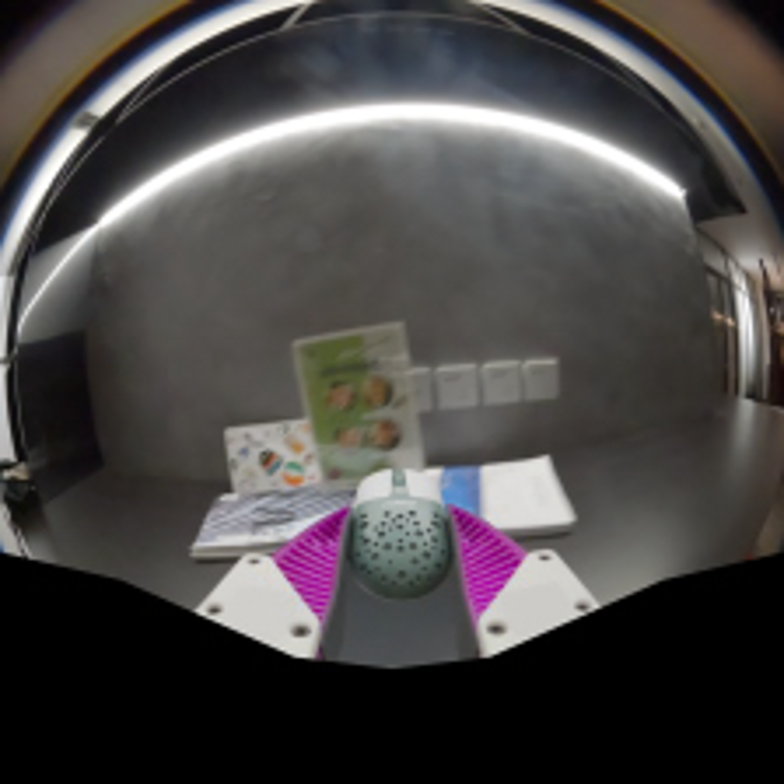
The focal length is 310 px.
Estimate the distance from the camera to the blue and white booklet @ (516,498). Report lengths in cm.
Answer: Close to 46.4 cm.
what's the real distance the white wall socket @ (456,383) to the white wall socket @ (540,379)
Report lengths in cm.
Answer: approx 20.1 cm
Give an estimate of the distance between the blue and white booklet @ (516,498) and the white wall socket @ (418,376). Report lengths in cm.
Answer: My estimate is 31.5 cm.
